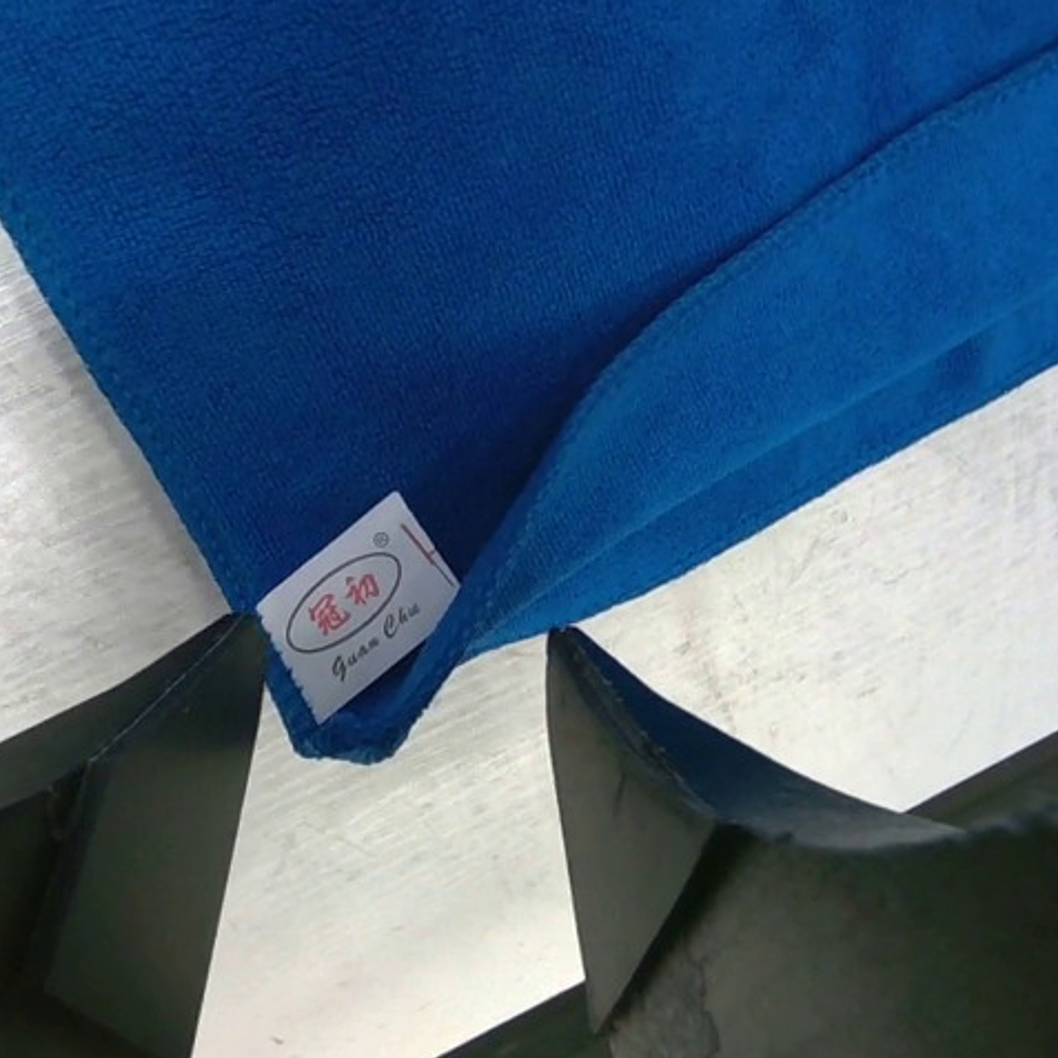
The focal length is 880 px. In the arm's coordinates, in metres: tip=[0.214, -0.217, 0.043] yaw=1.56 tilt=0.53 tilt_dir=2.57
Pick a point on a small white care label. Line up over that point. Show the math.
Small white care label: at (362, 604)
Going straight down, the gripper lands at: (400, 642)
Gap right in the picture ~ -0.004 m
Gap up in the picture ~ 0.001 m
Picture right, in the arm's axes = (cos(yaw), sin(yaw)) = (cos(1.56), sin(1.56)) = (0.011, 1.000)
Picture up, in the arm's axes = (-sin(yaw), cos(yaw)) = (-1.000, 0.011)
Move = gap right * picture right + gap up * picture up = -0.004 * (0.011, 1.000) + 0.001 * (-1.000, 0.011) = (-0.001, -0.004) m
Goal = tip + move = (0.214, -0.217) + (-0.001, -0.004) = (0.213, -0.221) m
Distance to move = sqrt((-0.001)**2 + (-0.004)**2) = 0.004 m
Lined up already (within 0.02 m)? 0.004 < 0.02, so yes
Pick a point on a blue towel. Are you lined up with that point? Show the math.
Blue towel: at (595, 278)
Going straight down, the gripper lands at: (400, 642)
Gap right in the picture ~ 0.041 m
Gap up in the picture ~ 0.055 m
Picture right, in the arm's axes = (cos(yaw), sin(yaw)) = (cos(1.56), sin(1.56)) = (0.011, 1.000)
Picture up, in the arm's axes = (-sin(yaw), cos(yaw)) = (-1.000, 0.011)
Move = gap right * picture right + gap up * picture up = 0.041 * (0.011, 1.000) + 0.055 * (-1.000, 0.011) = (-0.055, 0.042) m
Goal = tip + move = (0.214, -0.217) + (-0.055, 0.042) = (0.159, -0.175) m
Distance to move = sqrt((-0.055)**2 + 0.042**2) = 0.069 m
Lined up (within 0.02 m)? 0.069 >= 0.02, so no
